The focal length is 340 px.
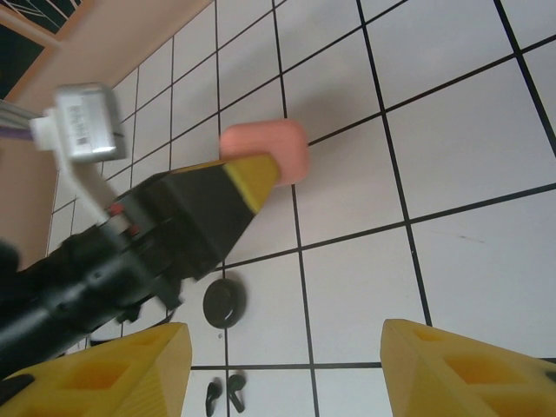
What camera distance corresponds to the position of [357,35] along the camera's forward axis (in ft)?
1.083

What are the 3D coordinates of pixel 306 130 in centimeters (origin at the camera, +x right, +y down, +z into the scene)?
(2.9, -8.1, 34.4)

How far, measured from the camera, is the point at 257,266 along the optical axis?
344 mm

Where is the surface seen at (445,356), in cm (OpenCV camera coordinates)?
(3.4, 2.9, 6.9)

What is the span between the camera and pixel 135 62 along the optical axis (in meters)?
0.643

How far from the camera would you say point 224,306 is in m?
0.335

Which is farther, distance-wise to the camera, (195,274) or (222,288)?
(222,288)

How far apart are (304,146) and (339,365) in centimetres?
17.3

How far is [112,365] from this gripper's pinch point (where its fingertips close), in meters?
0.043

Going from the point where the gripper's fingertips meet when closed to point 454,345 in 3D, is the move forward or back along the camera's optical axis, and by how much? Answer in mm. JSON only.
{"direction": "back", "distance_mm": 20}

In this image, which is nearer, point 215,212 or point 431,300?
point 215,212

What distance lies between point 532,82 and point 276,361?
0.292 metres

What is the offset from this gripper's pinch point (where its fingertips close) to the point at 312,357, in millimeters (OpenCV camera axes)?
(27, 87, 193)

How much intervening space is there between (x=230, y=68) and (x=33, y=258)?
1.943 ft

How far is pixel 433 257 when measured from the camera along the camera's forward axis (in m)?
0.245

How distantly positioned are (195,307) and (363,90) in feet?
0.943

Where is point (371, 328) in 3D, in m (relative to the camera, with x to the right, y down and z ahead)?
(0.072, 0.089, 0.261)

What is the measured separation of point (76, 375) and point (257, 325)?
0.893 ft

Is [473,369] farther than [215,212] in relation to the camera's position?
No

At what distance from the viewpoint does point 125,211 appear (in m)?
0.178

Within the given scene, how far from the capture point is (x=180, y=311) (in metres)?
0.400

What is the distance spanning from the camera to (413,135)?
0.274 m

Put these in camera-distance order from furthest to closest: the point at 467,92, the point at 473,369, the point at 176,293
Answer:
the point at 467,92, the point at 176,293, the point at 473,369

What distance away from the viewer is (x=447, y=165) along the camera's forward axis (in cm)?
25.3

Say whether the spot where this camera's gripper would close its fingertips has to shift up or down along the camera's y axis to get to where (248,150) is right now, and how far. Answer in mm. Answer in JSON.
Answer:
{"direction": "up", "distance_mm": 74}

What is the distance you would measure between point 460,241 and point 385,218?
5.7cm

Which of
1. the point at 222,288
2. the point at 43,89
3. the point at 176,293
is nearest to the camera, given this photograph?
the point at 176,293
